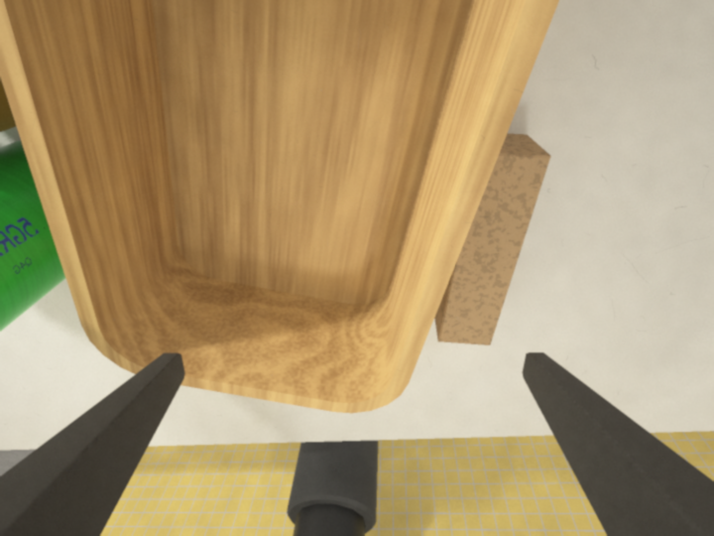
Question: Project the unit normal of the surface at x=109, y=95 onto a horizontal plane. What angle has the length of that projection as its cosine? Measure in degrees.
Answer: 0°.

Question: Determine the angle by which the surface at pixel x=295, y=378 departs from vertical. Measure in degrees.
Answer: 0°.

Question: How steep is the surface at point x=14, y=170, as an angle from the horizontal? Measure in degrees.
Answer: 90°.

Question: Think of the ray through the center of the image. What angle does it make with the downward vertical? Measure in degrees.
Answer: 34°.

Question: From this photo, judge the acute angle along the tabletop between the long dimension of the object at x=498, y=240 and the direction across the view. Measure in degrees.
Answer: 88°.

